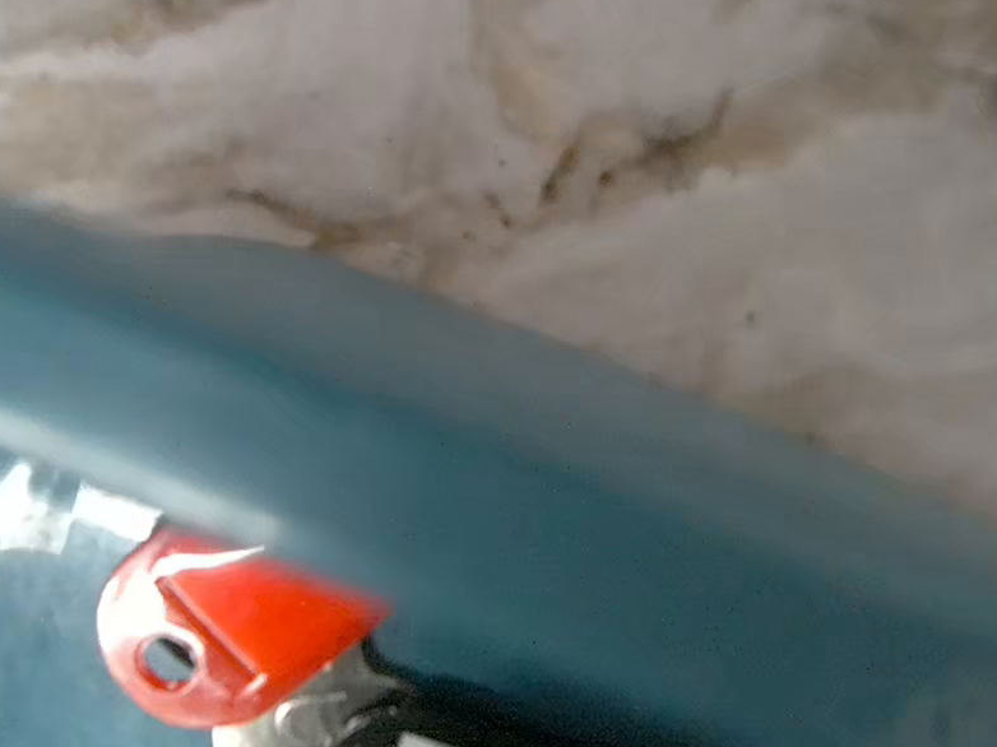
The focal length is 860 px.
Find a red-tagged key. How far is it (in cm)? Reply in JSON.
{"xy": [223, 627], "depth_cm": 9.1}
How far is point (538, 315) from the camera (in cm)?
8.7
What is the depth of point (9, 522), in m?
0.10
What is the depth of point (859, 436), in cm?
8.7
